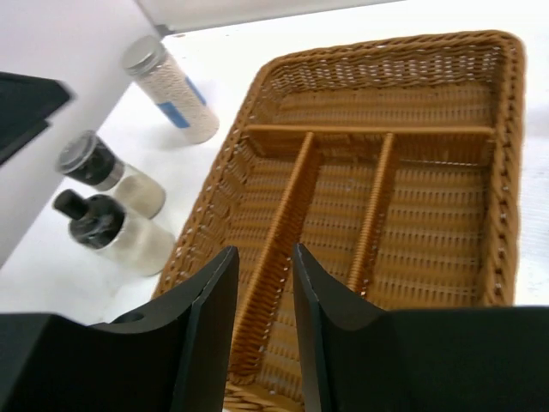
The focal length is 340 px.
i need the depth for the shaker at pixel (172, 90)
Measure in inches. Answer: Roughly 17.3 inches.
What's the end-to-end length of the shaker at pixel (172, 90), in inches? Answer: Roughly 6.2 inches.
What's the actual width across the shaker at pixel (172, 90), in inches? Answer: Roughly 2.2 inches.
